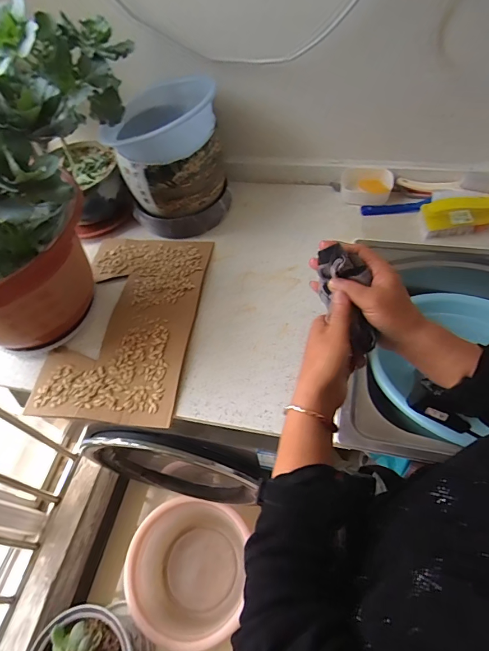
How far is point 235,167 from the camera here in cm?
87.8

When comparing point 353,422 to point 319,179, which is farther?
point 319,179

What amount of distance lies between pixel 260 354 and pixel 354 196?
1.388 feet

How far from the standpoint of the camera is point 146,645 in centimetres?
103.8

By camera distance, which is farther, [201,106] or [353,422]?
[201,106]

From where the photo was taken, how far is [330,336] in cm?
40.7

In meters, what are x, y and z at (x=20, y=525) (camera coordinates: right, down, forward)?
(-0.595, 0.533, 1.012)

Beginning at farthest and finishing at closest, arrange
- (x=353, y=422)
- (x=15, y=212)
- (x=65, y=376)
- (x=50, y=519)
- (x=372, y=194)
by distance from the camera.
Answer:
1. (x=50, y=519)
2. (x=372, y=194)
3. (x=65, y=376)
4. (x=353, y=422)
5. (x=15, y=212)

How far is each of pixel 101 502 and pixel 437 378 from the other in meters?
1.208

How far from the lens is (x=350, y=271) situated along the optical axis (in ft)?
1.436

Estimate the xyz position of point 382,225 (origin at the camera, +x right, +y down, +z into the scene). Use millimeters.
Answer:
(289, -209, 796)

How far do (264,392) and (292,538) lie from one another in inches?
11.77

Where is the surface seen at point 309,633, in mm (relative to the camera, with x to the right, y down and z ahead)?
(44, 209, 257)

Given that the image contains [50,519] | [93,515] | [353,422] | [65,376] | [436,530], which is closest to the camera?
[436,530]

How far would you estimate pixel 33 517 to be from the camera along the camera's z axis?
105.4 centimetres

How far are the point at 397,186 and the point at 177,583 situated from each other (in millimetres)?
1292

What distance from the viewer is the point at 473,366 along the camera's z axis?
0.409 metres

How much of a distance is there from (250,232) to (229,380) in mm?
352

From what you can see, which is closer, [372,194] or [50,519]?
[372,194]

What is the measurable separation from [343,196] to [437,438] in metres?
0.526

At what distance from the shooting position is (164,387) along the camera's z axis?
618 millimetres

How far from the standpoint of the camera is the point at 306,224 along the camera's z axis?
2.738 ft

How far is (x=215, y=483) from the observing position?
108.2cm
